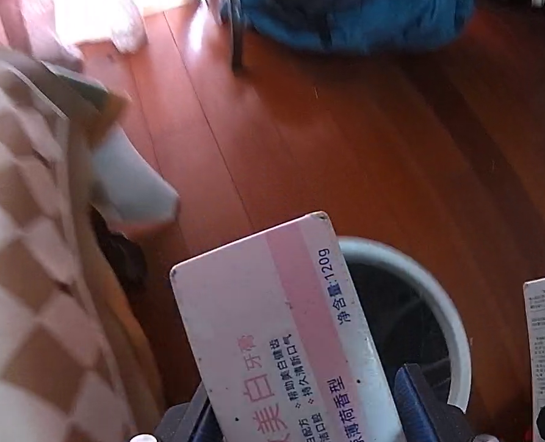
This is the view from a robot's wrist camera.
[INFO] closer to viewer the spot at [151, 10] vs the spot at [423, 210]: The spot at [423, 210].
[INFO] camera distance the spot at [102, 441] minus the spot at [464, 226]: -50.7 centimeters.
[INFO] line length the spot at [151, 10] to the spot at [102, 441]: 109.2 centimeters.
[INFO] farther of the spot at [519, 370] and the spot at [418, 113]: The spot at [418, 113].
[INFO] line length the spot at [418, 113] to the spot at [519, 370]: 60.6 centimeters.
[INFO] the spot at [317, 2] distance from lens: 66.1 centimeters.
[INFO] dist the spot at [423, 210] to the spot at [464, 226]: 9.5 centimeters.
